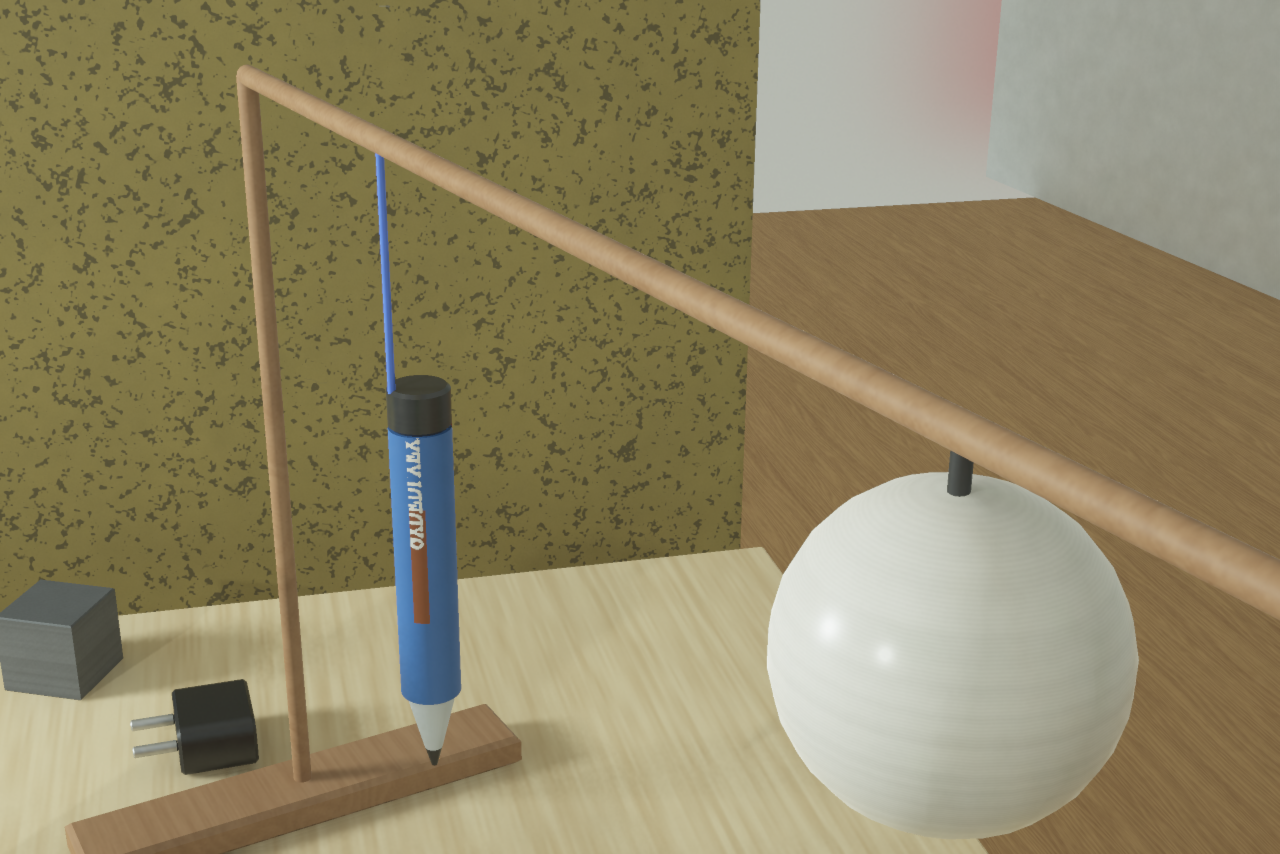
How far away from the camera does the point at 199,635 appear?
70.4 centimetres

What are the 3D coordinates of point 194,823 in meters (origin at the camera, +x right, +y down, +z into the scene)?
(-0.153, 0.136, 0.560)

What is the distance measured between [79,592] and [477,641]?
6.49 inches

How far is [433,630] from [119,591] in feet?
1.263

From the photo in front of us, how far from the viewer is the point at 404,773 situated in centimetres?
59.1

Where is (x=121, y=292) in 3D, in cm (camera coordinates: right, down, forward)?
(-23.4, -6.1, 73.5)

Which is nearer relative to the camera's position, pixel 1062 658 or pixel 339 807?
pixel 1062 658

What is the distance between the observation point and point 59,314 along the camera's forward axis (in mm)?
732

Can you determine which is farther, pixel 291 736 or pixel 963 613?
pixel 291 736

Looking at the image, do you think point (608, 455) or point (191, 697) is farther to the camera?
point (608, 455)

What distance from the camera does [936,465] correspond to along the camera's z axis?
3.267 m

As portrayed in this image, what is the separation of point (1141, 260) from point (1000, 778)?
183.78 inches

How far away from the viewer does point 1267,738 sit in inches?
92.73

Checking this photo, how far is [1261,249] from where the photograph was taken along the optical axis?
4.360m

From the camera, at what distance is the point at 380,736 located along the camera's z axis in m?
0.611

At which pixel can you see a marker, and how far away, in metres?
(425, 551), 0.446 metres

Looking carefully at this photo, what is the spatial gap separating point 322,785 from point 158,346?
258mm

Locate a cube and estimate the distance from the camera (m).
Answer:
[59,639], 0.644 m

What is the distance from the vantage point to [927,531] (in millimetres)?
229
